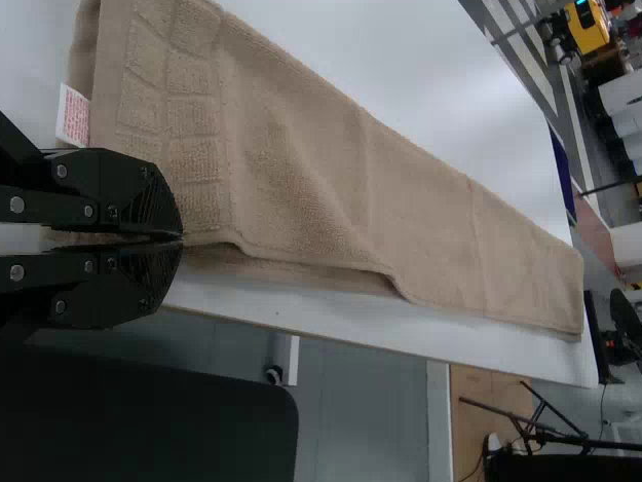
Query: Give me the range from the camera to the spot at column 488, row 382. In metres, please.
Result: Its depth is about 1.924 metres.
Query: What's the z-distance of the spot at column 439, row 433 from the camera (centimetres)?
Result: Around 163.8 centimetres.
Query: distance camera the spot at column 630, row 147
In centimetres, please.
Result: Roughly 745.2 centimetres from the viewpoint.
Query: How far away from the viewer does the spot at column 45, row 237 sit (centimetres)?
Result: Around 17.9 centimetres.
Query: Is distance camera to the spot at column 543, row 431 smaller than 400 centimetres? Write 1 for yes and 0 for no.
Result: 1
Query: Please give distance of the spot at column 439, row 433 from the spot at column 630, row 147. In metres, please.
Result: Around 8.239 metres, point to point.
